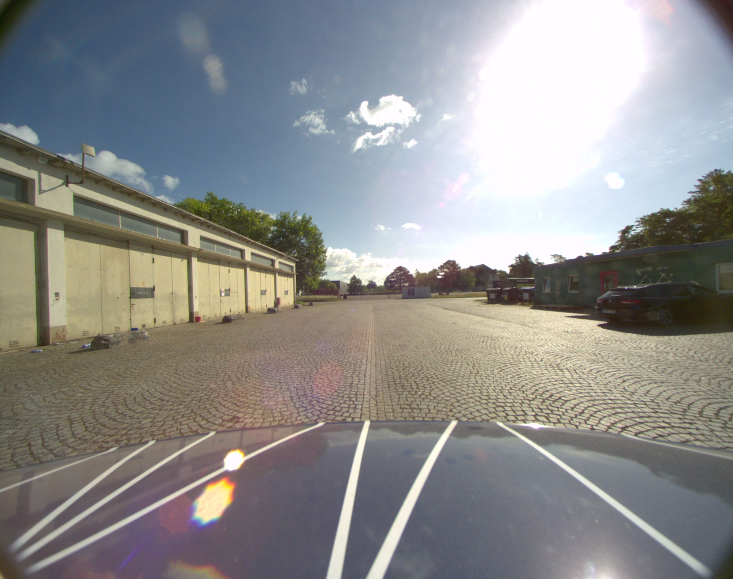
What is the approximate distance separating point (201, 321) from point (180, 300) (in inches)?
76.6

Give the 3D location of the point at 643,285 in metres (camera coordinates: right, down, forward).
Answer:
(13.62, -0.37, 12.73)

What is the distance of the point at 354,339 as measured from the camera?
9.13m

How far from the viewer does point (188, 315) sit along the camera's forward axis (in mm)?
13409

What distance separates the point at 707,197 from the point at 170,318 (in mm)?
50382

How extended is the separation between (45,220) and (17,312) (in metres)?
2.69

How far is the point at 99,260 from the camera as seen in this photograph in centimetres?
912

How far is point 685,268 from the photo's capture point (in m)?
11.1

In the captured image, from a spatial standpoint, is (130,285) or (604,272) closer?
(130,285)

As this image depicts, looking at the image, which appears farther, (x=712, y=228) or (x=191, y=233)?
(x=712, y=228)

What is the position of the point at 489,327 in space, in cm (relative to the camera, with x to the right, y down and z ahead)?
(531, 154, 1127)

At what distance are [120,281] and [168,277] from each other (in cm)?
235

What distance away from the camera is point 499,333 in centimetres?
968

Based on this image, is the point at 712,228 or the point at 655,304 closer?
the point at 655,304

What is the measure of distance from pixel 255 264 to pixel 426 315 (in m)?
13.6

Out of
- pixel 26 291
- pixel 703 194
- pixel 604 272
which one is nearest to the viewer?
pixel 26 291

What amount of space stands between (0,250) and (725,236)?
53.7 meters

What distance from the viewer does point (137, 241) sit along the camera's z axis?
1043cm

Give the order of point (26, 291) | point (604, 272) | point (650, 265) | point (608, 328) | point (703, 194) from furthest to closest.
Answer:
point (703, 194) > point (604, 272) > point (650, 265) > point (608, 328) > point (26, 291)

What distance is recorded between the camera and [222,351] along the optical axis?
723cm

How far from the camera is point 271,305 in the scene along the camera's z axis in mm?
24148

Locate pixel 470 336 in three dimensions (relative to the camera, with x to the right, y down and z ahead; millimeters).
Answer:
(3573, 1551, 8970)

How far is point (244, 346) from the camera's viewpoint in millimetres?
7889
